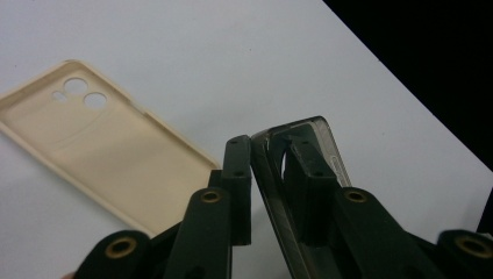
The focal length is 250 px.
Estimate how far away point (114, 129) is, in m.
0.21
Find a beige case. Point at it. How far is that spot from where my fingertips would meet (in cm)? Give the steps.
Where the fingertips would meet: pixel (269, 154), depth: about 11.2 cm
Beige case: pixel (72, 119), depth: about 20.4 cm
Forward = object depth - fingertip depth = 20.4 - 11.2 = 9.2 cm
Right of the fingertips: about -15.2 cm
Down from the fingertips: about -2.3 cm
Distance = sqrt(forward^2 + right^2 + down^2) = sqrt(9.2^2 + (-15.2)^2 + (-2.3)^2) = 17.9 cm
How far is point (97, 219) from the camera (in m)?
0.18
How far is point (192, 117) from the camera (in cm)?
24.6
